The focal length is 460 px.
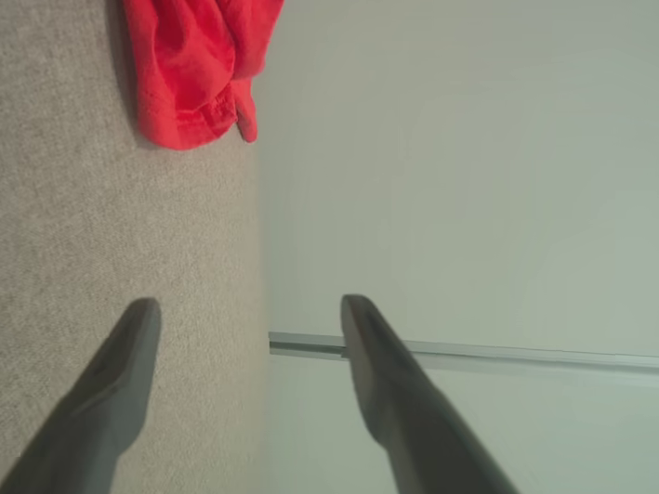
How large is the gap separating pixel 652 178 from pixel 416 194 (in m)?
0.331

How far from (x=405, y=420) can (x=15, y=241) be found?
0.118 m

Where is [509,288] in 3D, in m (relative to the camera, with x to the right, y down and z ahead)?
(0.308, 0.072, 0.850)

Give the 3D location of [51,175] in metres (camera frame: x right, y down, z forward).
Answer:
(-0.088, -0.023, 0.136)

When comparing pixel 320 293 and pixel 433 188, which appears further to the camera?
pixel 320 293

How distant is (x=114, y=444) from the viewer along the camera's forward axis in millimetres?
73

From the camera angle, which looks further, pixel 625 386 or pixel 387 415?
pixel 625 386

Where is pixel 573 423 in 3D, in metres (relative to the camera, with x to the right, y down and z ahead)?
(0.442, 0.324, 0.905)

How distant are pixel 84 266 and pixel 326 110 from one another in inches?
24.82

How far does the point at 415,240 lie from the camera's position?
83.0cm

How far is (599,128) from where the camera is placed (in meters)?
0.730

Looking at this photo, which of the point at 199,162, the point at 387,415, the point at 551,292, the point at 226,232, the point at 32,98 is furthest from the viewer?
the point at 551,292

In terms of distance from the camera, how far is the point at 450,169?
2.519ft

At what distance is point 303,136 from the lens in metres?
0.777

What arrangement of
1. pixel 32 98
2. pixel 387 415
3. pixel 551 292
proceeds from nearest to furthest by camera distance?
pixel 387 415, pixel 32 98, pixel 551 292

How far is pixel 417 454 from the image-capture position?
69mm

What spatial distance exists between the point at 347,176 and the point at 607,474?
76.4cm

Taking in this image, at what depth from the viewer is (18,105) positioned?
0.391ft

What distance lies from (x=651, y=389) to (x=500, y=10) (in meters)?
0.682

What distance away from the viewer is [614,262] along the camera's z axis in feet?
2.601

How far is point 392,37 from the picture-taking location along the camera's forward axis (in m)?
0.669

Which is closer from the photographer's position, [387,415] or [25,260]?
[387,415]

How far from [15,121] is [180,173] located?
4.50 inches
